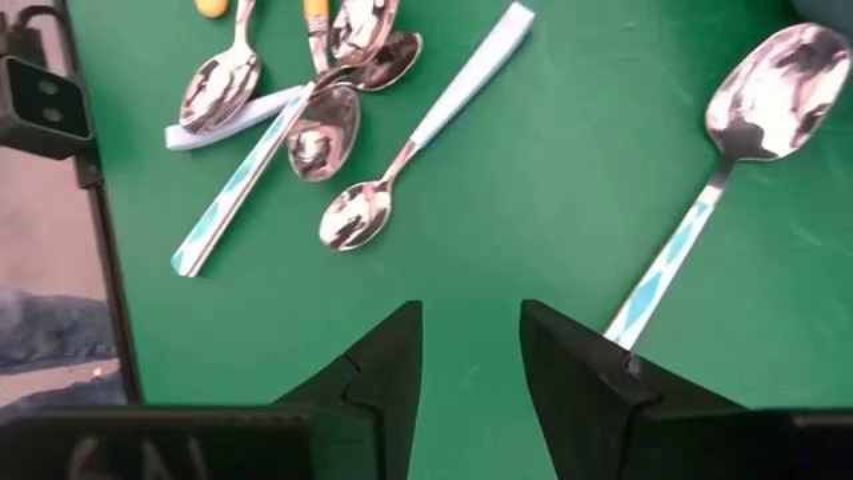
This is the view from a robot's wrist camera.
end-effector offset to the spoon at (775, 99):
Right 13.5 centimeters / up 4.9 centimeters / forward 9.4 centimeters.
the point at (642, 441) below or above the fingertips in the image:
Below.
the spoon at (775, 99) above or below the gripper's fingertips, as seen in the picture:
Above.
